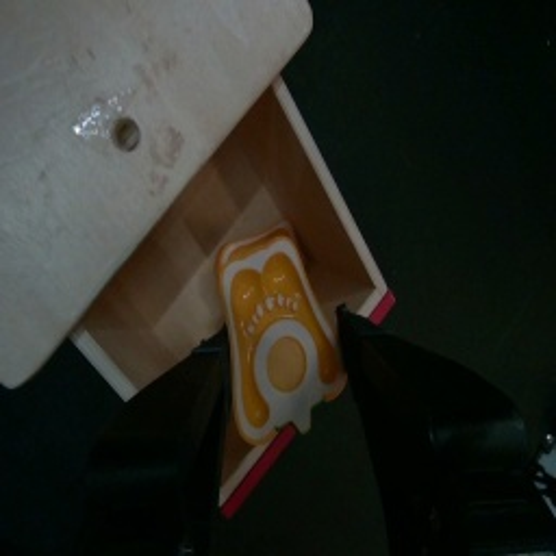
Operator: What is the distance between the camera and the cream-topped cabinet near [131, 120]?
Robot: 3.9 inches
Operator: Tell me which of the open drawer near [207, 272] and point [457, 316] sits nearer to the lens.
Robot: the open drawer near [207, 272]
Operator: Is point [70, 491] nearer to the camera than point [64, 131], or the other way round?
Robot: point [64, 131]
